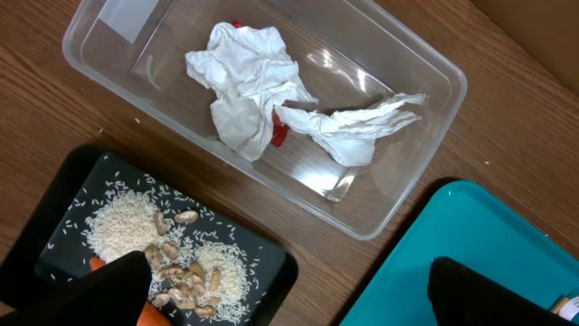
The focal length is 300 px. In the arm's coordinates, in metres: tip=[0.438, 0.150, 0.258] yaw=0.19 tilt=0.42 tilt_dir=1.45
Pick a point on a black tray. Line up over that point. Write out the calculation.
Black tray: at (54, 204)
Where the gripper would land: (261, 181)
Error right in the picture ≈ -0.227 m
Error up in the picture ≈ -0.026 m
Picture right, in the arm's axes = (cos(yaw), sin(yaw)) = (cos(0.19), sin(0.19)) = (0.982, 0.189)
Picture up, in the arm's axes = (-sin(yaw), cos(yaw)) = (-0.189, 0.982)
Move = error right * picture right + error up * picture up = -0.227 * (0.982, 0.189) + (-0.026) * (-0.189, 0.982) = (-0.218, -0.068) m
New position = tip + move = (0.438, 0.150) + (-0.218, -0.068) = (0.220, 0.082) m
Length of the move = sqrt((-0.218)^2 + (-0.068)^2) = 0.228 m
Lined up already (within 0.02 m)? 0.228 >= 0.02, so no
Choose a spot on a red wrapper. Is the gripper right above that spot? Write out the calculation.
Red wrapper: at (278, 134)
Where the gripper would land: (261, 181)
Error right in the picture ≈ 0.017 m
Error up in the picture ≈ 0.054 m
Picture right, in the arm's axes = (cos(yaw), sin(yaw)) = (cos(0.19), sin(0.19)) = (0.982, 0.189)
Picture up, in the arm's axes = (-sin(yaw), cos(yaw)) = (-0.189, 0.982)
Move = error right * picture right + error up * picture up = 0.017 * (0.982, 0.189) + 0.054 * (-0.189, 0.982) = (0.006, 0.056) m
New position = tip + move = (0.438, 0.150) + (0.006, 0.056) = (0.444, 0.206) m
Length of the move = sqrt(0.006^2 + 0.056^2) = 0.056 m
Lined up (within 0.02 m)? 0.056 >= 0.02, so no
